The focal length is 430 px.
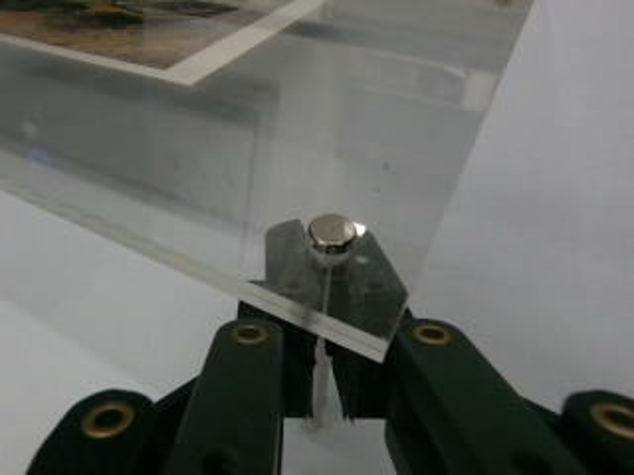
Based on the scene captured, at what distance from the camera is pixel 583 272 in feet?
0.463

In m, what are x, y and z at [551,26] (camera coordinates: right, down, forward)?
(0.110, -0.100, 0.213)

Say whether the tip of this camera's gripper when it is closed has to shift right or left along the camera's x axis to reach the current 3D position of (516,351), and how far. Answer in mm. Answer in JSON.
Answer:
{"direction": "right", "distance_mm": 58}

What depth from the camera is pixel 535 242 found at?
0.148 metres

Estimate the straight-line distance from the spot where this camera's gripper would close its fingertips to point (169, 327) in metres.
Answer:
0.055

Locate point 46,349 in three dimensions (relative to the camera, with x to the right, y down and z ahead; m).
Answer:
(-0.087, 0.036, 0.131)

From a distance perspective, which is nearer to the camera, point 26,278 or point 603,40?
point 26,278

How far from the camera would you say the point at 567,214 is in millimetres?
153

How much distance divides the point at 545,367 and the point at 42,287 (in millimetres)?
162

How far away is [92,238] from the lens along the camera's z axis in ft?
0.509

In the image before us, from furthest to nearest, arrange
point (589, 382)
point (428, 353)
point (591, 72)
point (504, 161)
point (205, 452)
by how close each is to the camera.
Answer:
point (591, 72), point (504, 161), point (589, 382), point (428, 353), point (205, 452)

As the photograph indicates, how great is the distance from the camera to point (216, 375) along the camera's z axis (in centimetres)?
5.9

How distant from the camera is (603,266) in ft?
0.466

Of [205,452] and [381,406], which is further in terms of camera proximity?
[381,406]

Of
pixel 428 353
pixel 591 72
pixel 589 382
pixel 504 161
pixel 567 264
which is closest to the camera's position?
pixel 428 353

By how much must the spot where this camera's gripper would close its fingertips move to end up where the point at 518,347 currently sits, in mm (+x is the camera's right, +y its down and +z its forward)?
(59, 25, 16)

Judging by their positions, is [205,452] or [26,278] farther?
[26,278]

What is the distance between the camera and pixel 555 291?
138 millimetres

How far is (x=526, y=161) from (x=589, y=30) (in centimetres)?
9.3

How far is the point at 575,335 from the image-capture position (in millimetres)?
130

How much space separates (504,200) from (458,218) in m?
0.019

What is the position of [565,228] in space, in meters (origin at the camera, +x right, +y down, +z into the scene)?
(0.082, -0.003, 0.150)

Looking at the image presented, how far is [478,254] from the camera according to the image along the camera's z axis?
0.146 m

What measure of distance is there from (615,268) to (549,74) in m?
0.097

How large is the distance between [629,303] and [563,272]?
1.8 centimetres

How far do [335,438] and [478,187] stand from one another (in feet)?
0.334

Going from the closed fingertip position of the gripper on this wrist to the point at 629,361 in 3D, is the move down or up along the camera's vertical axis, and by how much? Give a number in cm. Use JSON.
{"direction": "down", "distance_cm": 2.7}
